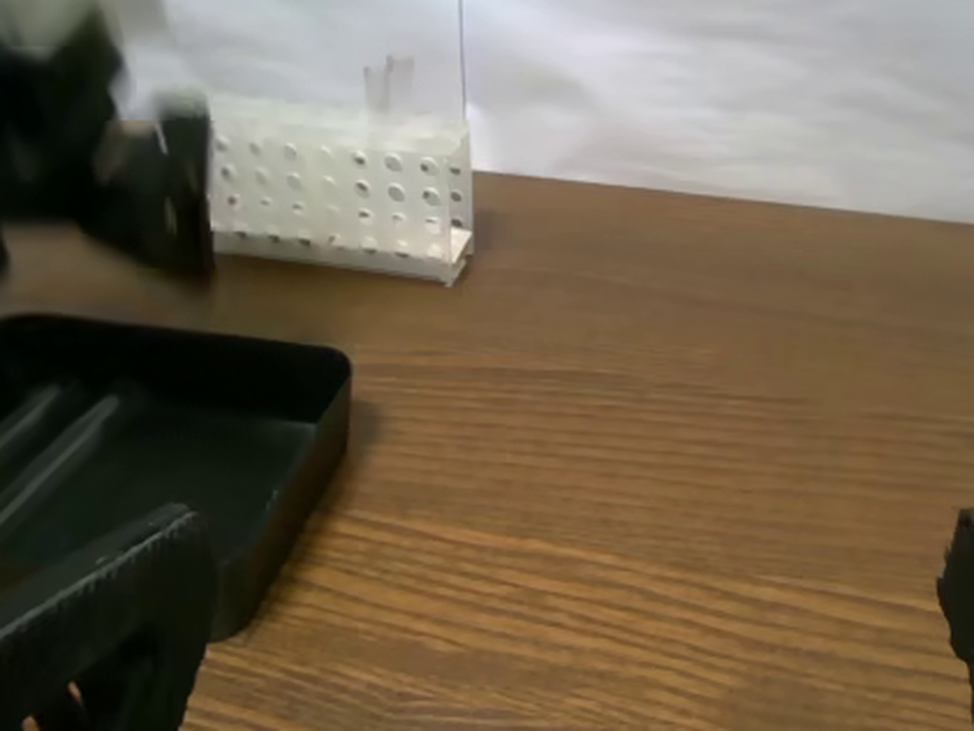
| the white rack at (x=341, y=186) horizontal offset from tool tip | Left: 15.5 cm. |
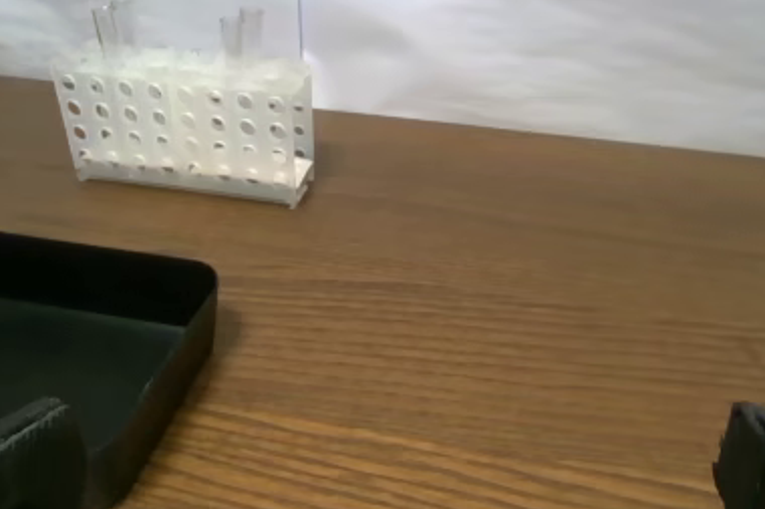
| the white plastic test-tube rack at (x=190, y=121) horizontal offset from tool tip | Left: 15.8 cm. |
